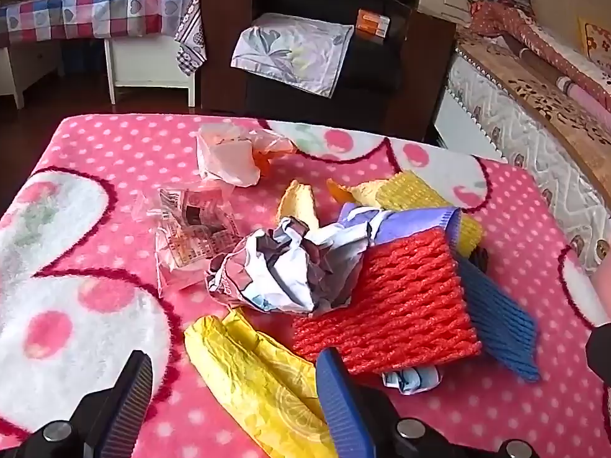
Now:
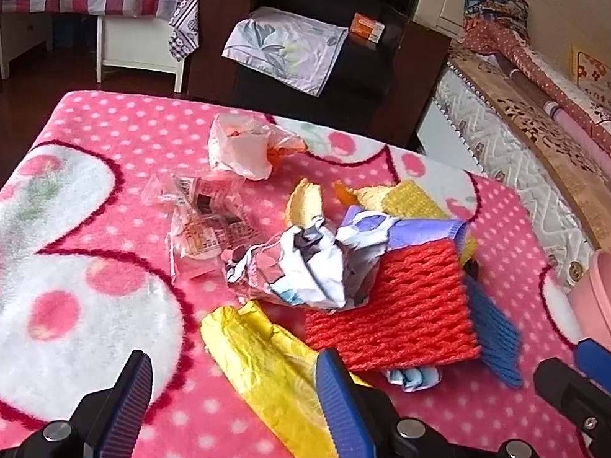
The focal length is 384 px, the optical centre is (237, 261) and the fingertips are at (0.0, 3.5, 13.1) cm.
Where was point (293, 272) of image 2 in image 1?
[259, 277]
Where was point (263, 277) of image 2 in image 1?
[234, 284]
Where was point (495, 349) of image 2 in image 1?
[507, 342]
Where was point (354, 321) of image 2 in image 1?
[341, 324]
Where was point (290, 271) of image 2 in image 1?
[256, 276]
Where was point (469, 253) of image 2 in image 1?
[475, 241]
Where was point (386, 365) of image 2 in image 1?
[377, 368]
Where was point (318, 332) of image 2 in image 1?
[305, 337]
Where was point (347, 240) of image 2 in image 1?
[325, 239]
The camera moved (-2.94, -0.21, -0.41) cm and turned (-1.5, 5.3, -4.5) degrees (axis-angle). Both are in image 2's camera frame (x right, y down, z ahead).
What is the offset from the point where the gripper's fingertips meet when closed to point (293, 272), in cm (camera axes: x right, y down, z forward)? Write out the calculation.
In image 1: (259, 277)
Lens distortion: small
Without the rotation = (259, 277) rotated by (1.5, -5.3, 4.5) degrees = (223, 267)
Parallax in x = 223 - 293 = -70 px
Pixels from centre = 223 - 237 = -14 px
Depth = (focal length * move right - pixels from centre * move ahead) / parallax = (384 * (-2.94) - (-14) * (-0.41)) / (-70) = (-1128.96 - 5.74) / (-70) = -1134.7 / (-70) = 16.2 cm
Right of the camera = (x - centre x) * depth / focal length = (293 - 237) * 16.2 / 384 = 2.4 cm
Down from the camera = (y - centre y) * depth / focal length = (272 - 261) * 16.2 / 384 = 0.5 cm
From the fingertips = (right, down, depth) - fingertips = (2.4, 0.5, 16.2) - (0.0, 3.5, 13.1) = (2.4, -3.0, 3.1) cm
Between the fingers? no
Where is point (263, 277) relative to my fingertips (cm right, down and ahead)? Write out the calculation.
In image 1: (234, 284)
Lens distortion: small
Without the rotation = (234, 284) rotated by (1.5, -5.3, 4.5) degrees = (197, 272)
Parallax in x = 197 - 263 = -66 px
Pixels from centre = 197 - 237 = -40 px
Depth = (focal length * move right - pixels from centre * move ahead) / parallax = (384 * (-2.94) - (-40) * (-0.41)) / (-66) = (-1128.96 - 16.4) / (-66) = -1145.36 / (-66) = 17.4 cm
Right of the camera = (x - centre x) * depth / focal length = (263 - 237) * 17.4 / 384 = 1.2 cm
Down from the camera = (y - centre y) * depth / focal length = (277 - 261) * 17.4 / 384 = 0.7 cm
From the fingertips = (right, down, depth) - fingertips = (1.2, 0.7, 17.4) - (0.0, 3.5, 13.1) = (1.2, -2.8, 4.3) cm
Between the fingers? no
